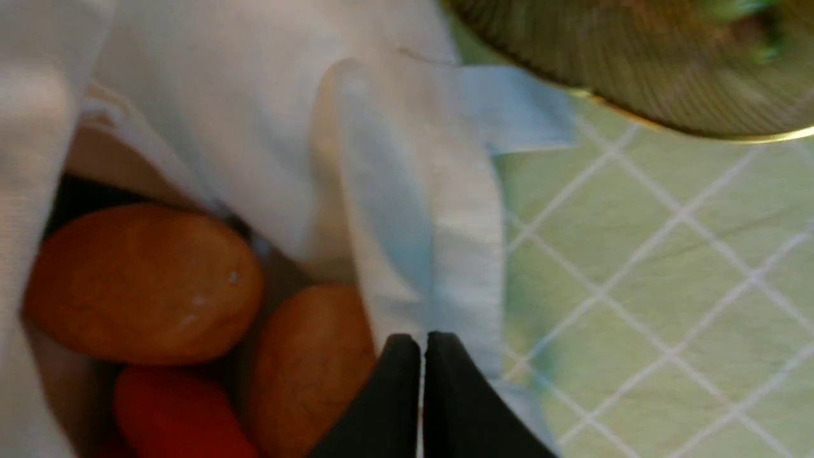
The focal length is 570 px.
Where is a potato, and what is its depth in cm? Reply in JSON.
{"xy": [145, 285], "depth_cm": 18.1}
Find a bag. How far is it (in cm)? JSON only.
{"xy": [283, 102], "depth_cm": 19.3}
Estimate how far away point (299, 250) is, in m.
0.212
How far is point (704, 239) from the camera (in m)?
0.244
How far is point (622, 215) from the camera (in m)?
0.245
